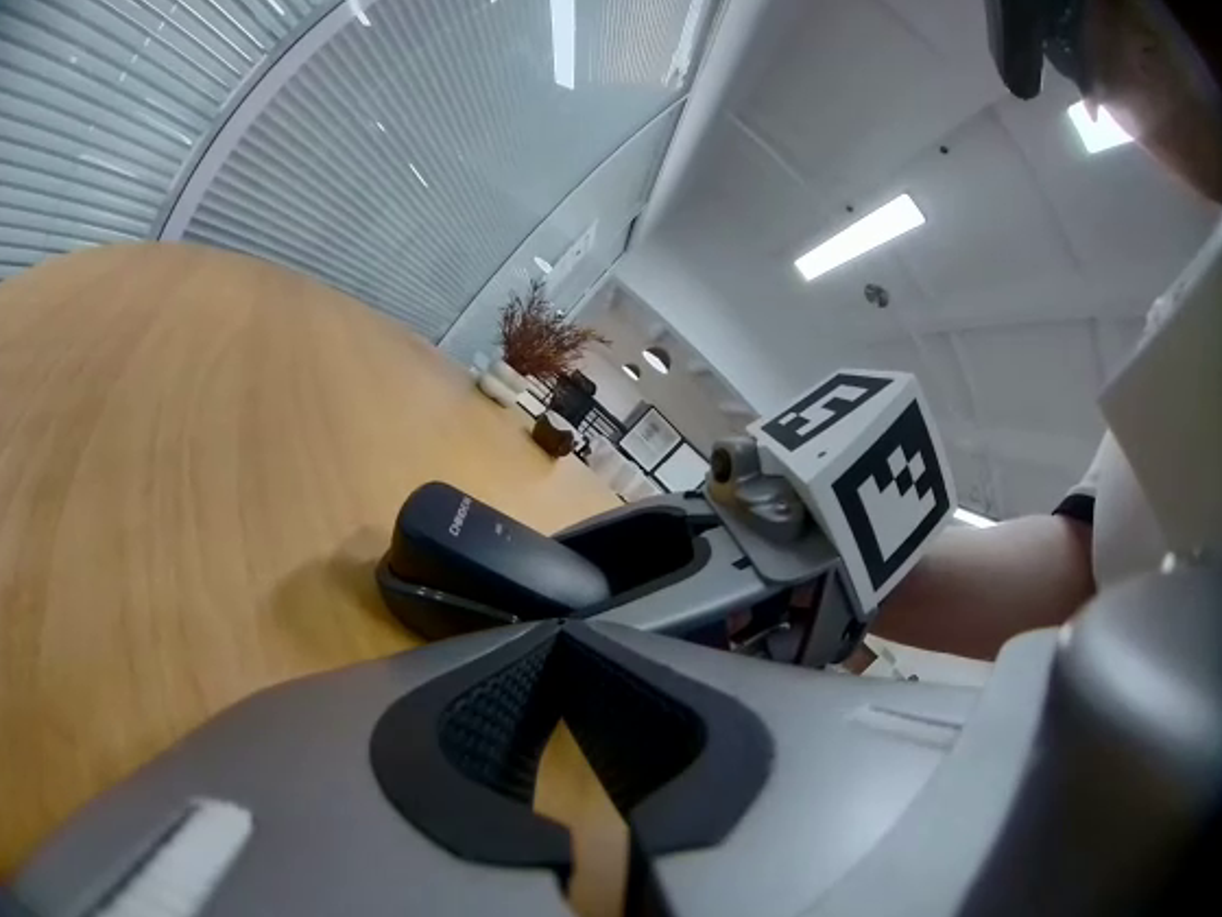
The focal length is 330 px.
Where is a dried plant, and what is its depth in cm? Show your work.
Position in the image: (542, 346)
Opposite edges: (507, 305), (572, 366)
Apparent size = √((572 - 507)² + (366 - 305)²) = 89 px
Real size ≈ 19.2 cm
Depth = focal length · real size / apparent size = 330 · 19.2 / 89 = 71.2 cm
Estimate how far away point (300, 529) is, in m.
0.12
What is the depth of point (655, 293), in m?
3.35
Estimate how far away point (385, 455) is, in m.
0.22
